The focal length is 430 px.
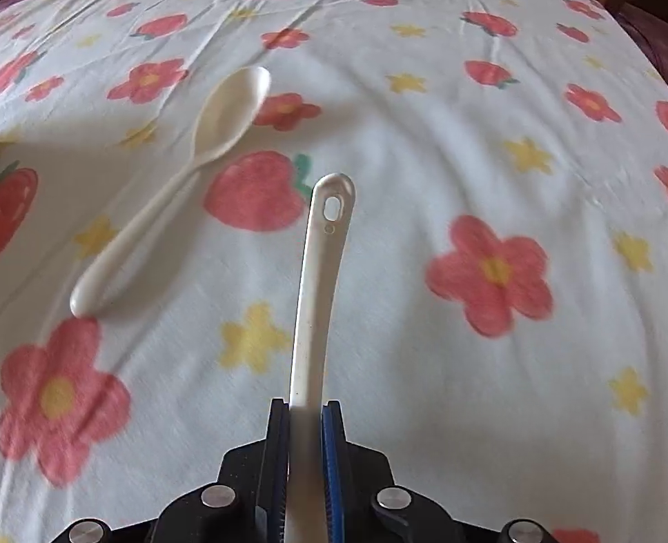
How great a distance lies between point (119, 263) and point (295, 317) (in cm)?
8.2

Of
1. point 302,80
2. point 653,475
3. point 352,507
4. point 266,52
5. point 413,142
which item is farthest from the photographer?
point 266,52

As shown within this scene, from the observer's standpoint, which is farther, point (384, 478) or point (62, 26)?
point (62, 26)

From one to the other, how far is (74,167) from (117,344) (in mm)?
123

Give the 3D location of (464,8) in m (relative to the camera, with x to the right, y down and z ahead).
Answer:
(0.119, -0.238, 0.317)

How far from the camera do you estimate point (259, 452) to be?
0.302ft

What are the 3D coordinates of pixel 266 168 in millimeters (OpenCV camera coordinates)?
(-31, -49, 196)

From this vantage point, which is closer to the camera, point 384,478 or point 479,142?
point 384,478

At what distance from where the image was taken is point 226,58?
257 millimetres

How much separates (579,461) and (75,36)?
1.624 feet

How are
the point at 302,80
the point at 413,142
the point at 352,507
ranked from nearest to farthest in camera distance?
the point at 352,507 < the point at 413,142 < the point at 302,80

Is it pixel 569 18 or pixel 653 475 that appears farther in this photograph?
pixel 569 18

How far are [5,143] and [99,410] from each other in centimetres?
22.7

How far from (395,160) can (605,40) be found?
333 millimetres

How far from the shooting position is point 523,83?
9.74 inches

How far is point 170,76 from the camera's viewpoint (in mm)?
249

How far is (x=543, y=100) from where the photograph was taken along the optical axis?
0.780 feet

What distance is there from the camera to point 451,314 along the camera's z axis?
0.155 metres

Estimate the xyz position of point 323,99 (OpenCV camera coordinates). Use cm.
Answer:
(-0.5, -9.7, 22.7)

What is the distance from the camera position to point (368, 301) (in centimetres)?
15.8

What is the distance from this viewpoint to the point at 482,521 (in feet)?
0.375

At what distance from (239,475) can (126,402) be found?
0.074 metres

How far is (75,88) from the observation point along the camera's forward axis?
9.99 inches
